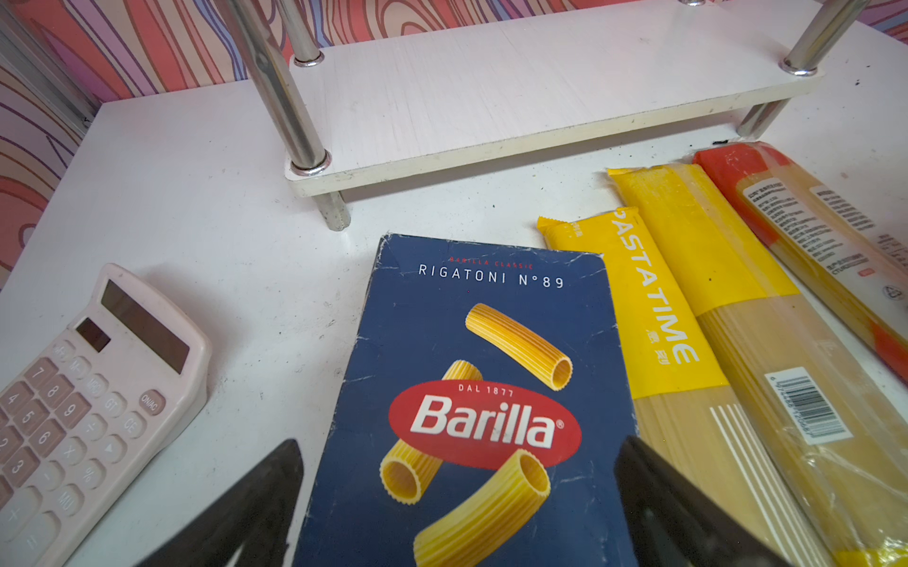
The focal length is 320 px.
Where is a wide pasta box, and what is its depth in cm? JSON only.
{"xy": [484, 412], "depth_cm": 14.9}
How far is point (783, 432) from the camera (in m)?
0.185
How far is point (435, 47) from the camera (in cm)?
34.1
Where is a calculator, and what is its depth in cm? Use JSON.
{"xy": [109, 394], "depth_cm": 20.1}
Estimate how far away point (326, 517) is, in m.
0.127
